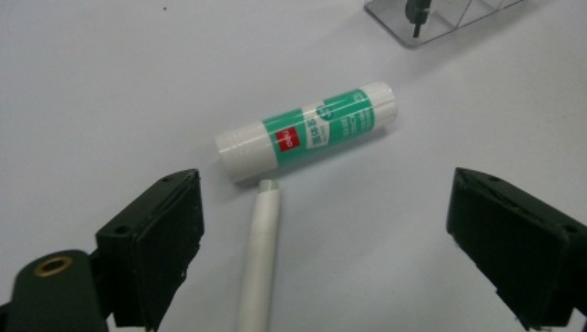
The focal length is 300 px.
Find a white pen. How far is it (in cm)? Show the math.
Location: (260, 255)
Endpoints: (247, 255), (275, 258)
Apparent size = √((275 − 247)² + (258 − 255)²) = 28 px
True size ≈ 1.3 cm
Depth = focal length × true size / apparent size = 300 × 1.3 / 28 = 13.9 cm
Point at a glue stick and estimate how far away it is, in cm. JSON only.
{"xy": [309, 129], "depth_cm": 15.1}
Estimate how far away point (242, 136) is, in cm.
14.8
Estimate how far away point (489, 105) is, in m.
0.19
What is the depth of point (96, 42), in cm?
21.5
